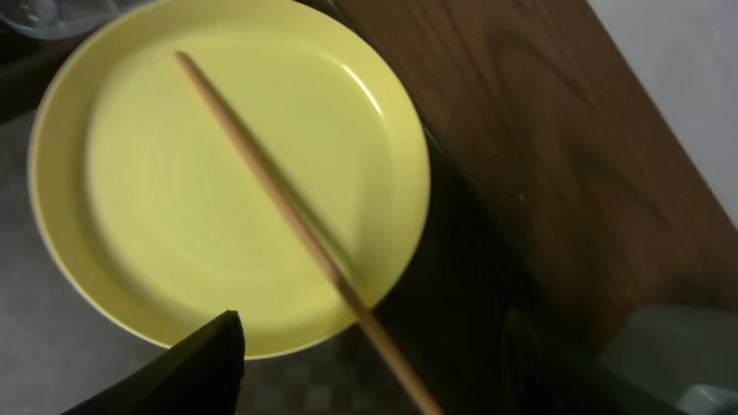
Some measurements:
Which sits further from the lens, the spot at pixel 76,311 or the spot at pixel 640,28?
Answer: The spot at pixel 640,28.
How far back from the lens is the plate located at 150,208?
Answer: 7.2 inches.
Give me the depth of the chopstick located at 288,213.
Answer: 7.9 inches.
